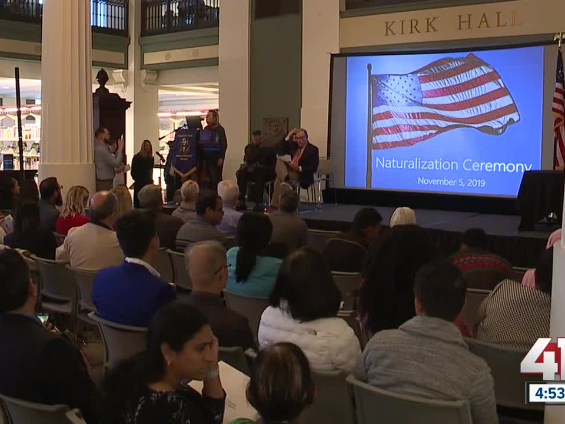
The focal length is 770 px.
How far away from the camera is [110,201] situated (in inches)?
197

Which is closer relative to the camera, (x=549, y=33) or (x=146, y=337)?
(x=146, y=337)

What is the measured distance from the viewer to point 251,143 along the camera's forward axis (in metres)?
11.3

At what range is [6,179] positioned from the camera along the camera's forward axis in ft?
28.5

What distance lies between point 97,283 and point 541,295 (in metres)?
2.00

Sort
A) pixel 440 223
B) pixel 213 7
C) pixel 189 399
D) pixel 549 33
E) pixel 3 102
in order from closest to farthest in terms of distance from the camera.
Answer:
pixel 189 399 → pixel 440 223 → pixel 549 33 → pixel 213 7 → pixel 3 102

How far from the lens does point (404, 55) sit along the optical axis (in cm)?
1160

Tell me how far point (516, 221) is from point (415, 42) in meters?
3.98

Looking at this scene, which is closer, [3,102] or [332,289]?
[332,289]

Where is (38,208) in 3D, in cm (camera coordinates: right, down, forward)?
(-186, -2, 584)

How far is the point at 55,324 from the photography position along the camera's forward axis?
542 centimetres

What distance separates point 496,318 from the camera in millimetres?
3322

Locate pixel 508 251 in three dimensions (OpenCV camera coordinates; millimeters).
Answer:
(2195, 386, 7458)

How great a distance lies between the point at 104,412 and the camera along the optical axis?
6.50 ft

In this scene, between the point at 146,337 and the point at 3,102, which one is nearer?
the point at 146,337

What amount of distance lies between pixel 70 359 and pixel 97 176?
27.4 ft

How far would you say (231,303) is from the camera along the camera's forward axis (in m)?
4.14

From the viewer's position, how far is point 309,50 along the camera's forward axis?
13150mm

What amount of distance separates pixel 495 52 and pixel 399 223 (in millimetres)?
6468

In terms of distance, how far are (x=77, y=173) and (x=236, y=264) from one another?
5321 millimetres

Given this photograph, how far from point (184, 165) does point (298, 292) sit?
9063 mm

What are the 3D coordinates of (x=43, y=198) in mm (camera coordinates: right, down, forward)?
(-2073, -115, 6629)

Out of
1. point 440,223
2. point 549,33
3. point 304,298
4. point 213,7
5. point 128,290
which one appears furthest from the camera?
point 213,7
